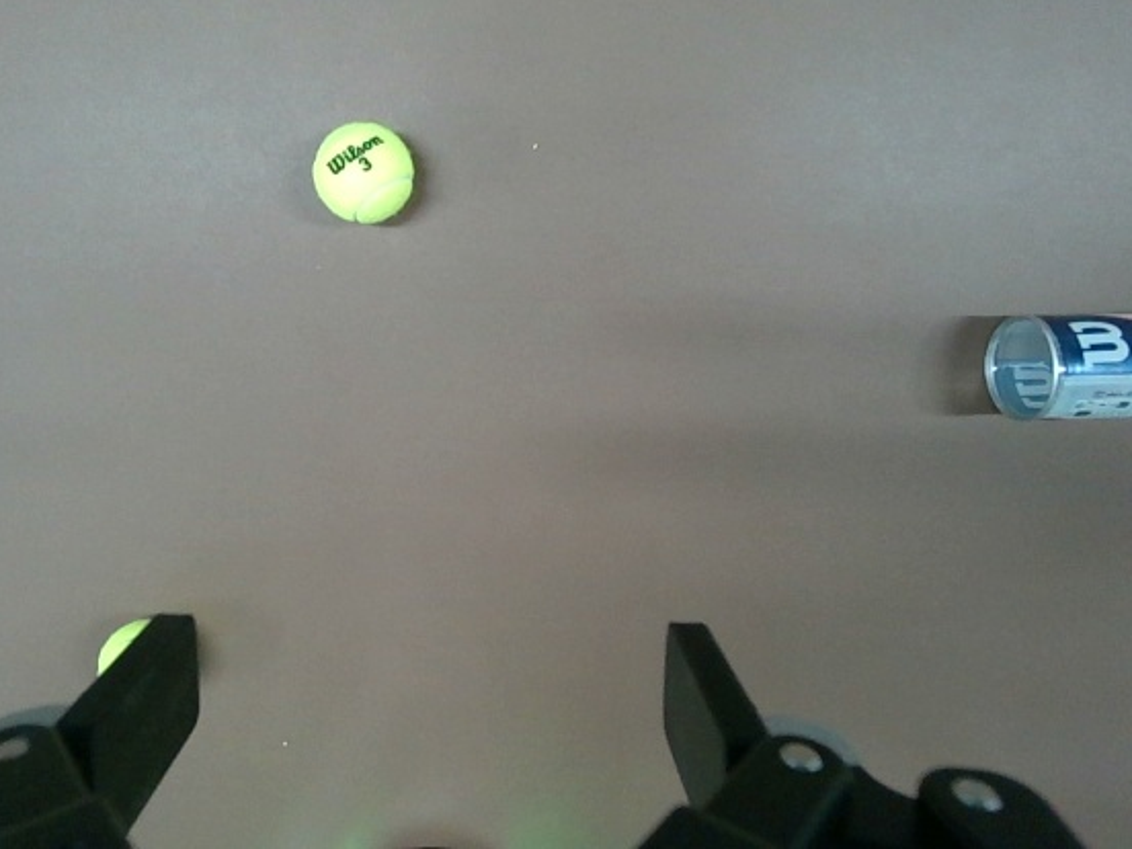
**Question:** If a tool sweeps the ball located at x=364, y=173 rightward in the camera image, does the ball located at x=364, y=173 get closer to the can located at x=1053, y=366?
**Answer:** yes

**Question:** To pass between the ball located at x=364, y=173 and the can located at x=1053, y=366 without going around either, which side of the ball located at x=364, y=173 should the fingers skim past, right or left?
**Answer:** right

**Question:** Rotating the picture 90 degrees counterclockwise, which would sit farther left, the ball located at x=364, y=173 or the can located at x=1053, y=366?
**Answer:** the ball

